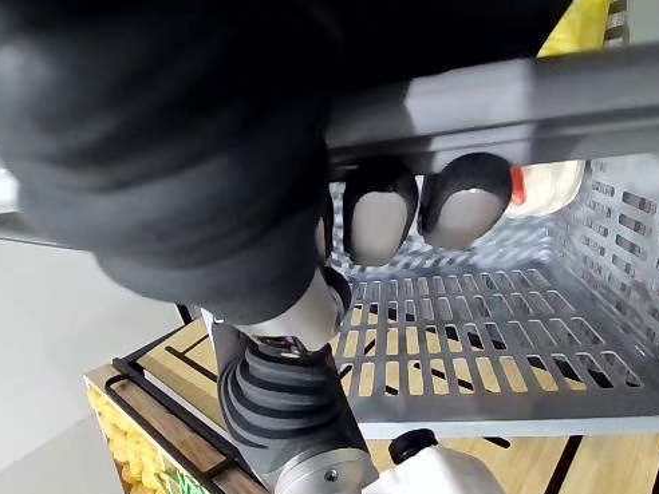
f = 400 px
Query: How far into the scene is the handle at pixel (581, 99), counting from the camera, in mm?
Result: 73
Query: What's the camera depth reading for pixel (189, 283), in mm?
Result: 69
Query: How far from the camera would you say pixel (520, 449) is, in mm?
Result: 584
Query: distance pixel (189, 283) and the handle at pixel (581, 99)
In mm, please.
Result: 73
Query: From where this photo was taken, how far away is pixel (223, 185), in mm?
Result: 54
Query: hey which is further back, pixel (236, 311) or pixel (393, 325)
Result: pixel (393, 325)
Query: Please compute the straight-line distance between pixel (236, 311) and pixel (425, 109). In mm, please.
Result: 52
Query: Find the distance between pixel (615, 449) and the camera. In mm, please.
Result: 565
